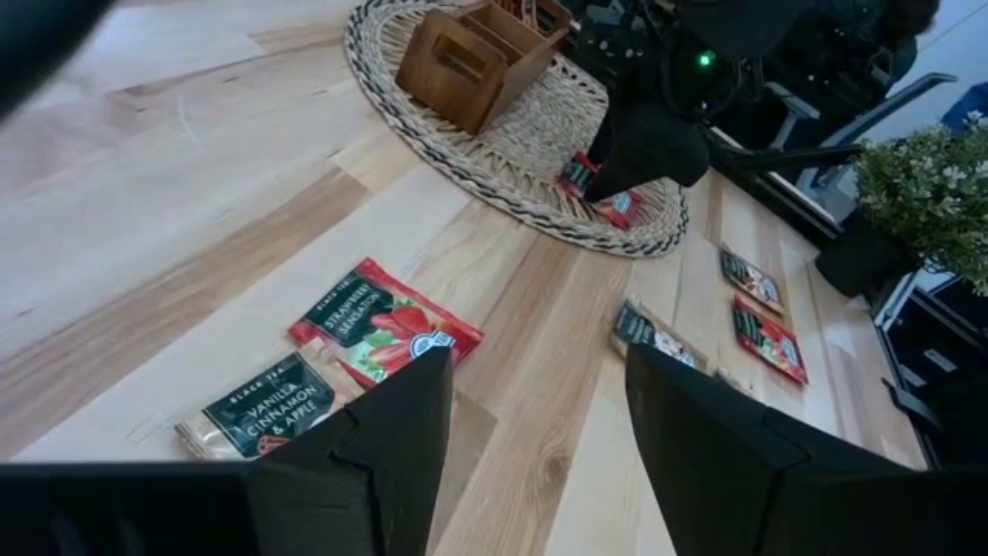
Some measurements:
To align with the gripper, the pale vanilla sachet at x=263, y=405 must be shifted in the image frame to the right.
Direction to move the gripper sideways, away from the red sachet at x=386, y=322: right.
